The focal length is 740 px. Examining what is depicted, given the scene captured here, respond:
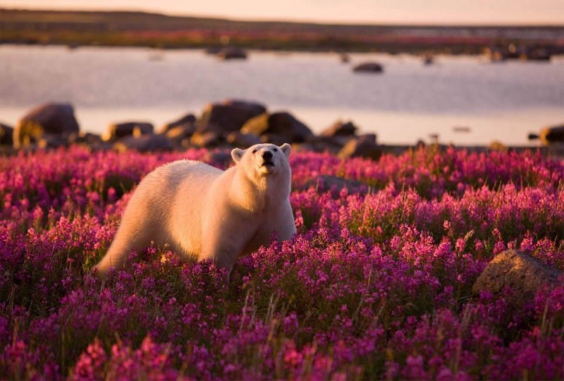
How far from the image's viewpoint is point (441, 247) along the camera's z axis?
588cm

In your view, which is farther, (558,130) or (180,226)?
(558,130)

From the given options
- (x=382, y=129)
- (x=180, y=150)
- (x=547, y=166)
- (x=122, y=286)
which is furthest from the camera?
(x=382, y=129)

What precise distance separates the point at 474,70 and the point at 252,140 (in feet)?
198

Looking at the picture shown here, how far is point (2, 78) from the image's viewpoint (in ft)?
192

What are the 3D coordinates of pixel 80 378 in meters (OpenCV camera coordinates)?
(-1.06, 0.98, 3.88)

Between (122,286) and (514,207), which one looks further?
(514,207)

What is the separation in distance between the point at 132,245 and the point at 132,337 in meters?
2.09

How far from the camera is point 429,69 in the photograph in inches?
3081

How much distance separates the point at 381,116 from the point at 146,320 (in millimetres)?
30898

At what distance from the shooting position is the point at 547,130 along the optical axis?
2384 centimetres

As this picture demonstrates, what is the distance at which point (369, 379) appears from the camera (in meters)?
4.34

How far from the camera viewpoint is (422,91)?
164ft

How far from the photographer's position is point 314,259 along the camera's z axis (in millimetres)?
5926

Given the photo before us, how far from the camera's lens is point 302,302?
18.1ft

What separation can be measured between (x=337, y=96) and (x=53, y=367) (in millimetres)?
43724

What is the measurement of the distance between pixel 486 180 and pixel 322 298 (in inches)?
216

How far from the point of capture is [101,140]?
2484 cm

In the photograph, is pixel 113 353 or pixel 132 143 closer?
pixel 113 353

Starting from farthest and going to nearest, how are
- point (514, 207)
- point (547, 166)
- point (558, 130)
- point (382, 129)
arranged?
point (382, 129) > point (558, 130) > point (547, 166) > point (514, 207)

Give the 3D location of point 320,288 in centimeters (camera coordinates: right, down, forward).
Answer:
(28, 73, 548)

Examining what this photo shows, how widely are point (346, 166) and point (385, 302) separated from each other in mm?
7134

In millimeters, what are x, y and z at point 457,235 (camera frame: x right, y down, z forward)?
(1685, 431, 7137)
